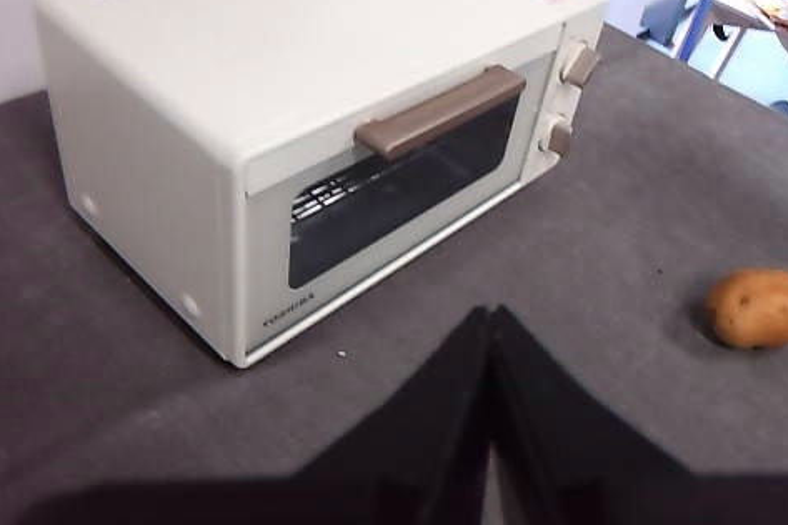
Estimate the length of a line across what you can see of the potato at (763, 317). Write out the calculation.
Actual size ~ 6.3 cm
Opposite edges: (763, 269), (763, 349)
Size in pixels = 349 - 269 = 80 px
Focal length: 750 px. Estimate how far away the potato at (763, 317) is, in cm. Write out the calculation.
Distance from the camera = focal length * actual size / size in pixels = 750 * 6.3 / 80 = 59.1 cm
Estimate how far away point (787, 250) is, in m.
0.733
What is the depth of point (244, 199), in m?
0.403
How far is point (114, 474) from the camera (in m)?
0.451
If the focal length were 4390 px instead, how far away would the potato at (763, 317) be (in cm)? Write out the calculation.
Distance from the camera = focal length * actual size / size in pixels = 4390 * 6.3 / 80 = 345.7 cm
